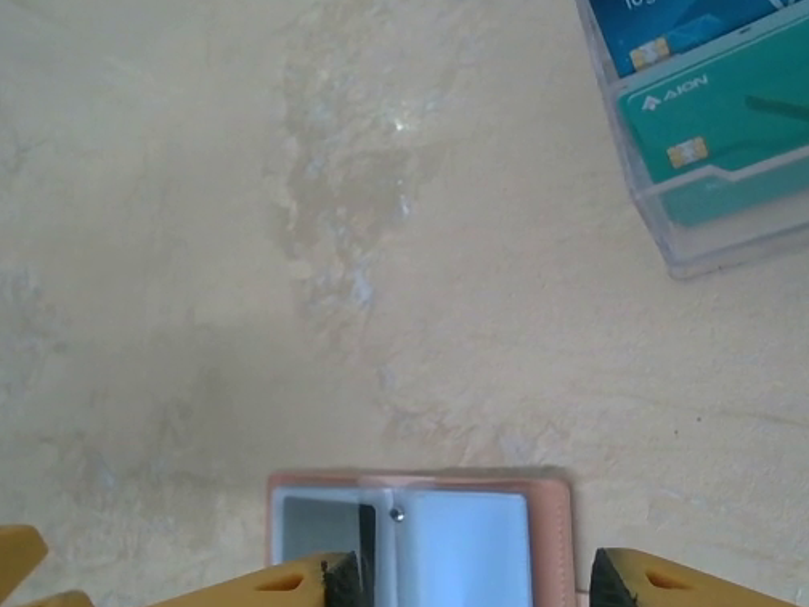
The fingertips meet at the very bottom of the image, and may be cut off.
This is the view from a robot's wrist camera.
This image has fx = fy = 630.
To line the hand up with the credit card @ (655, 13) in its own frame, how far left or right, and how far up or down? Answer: right: 5.1 centimeters, up: 7.8 centimeters
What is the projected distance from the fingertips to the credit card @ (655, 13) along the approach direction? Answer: about 13.8 centimeters
